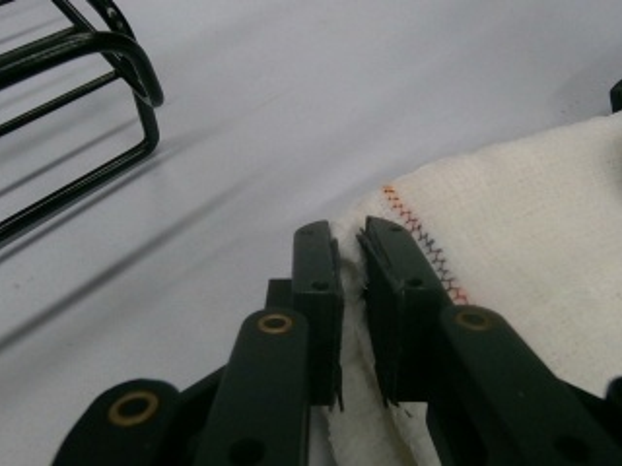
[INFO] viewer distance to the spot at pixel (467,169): 105 millimetres
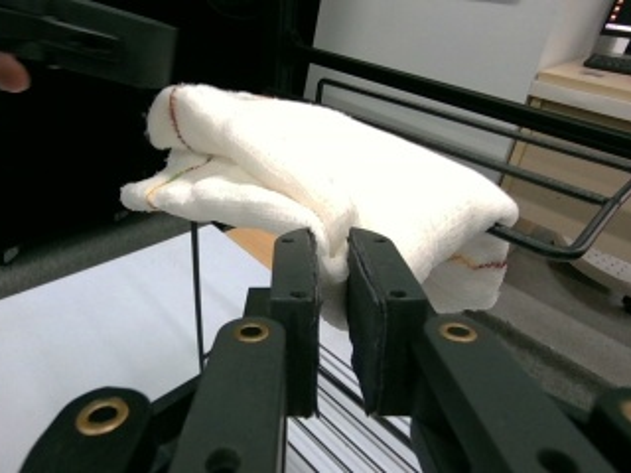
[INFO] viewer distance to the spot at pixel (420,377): 75 millimetres
